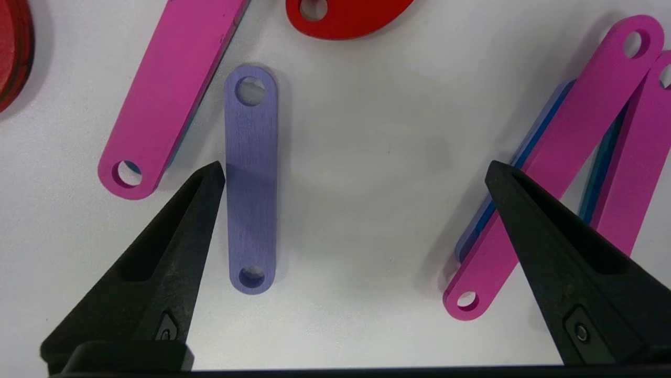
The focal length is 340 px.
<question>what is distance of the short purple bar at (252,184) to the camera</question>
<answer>12.6 cm</answer>
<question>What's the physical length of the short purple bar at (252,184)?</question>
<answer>8.8 cm</answer>
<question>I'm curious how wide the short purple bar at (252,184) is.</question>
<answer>1.9 cm</answer>
